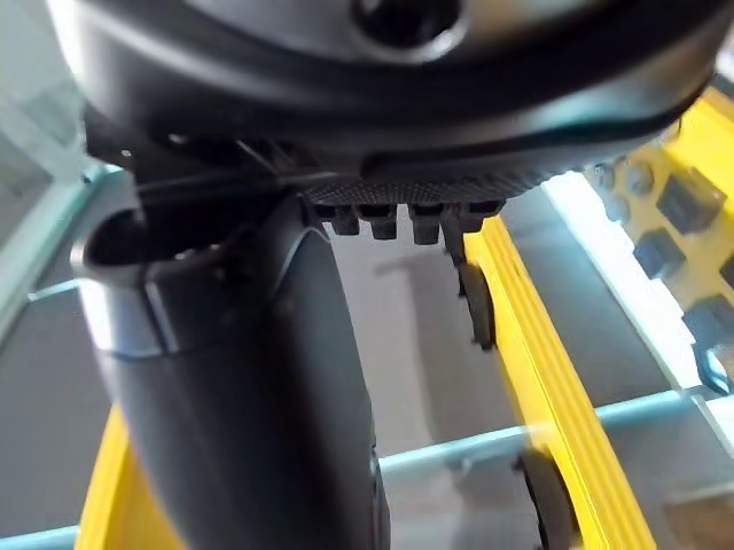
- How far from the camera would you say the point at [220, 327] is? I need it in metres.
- About 0.053 m
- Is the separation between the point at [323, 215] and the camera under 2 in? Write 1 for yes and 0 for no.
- 0
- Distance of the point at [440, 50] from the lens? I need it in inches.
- About 2.1 in
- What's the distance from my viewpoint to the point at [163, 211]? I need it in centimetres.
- About 6.5 cm
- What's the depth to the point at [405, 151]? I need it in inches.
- About 2.5 in
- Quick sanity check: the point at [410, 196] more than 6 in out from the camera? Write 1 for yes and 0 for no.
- 0
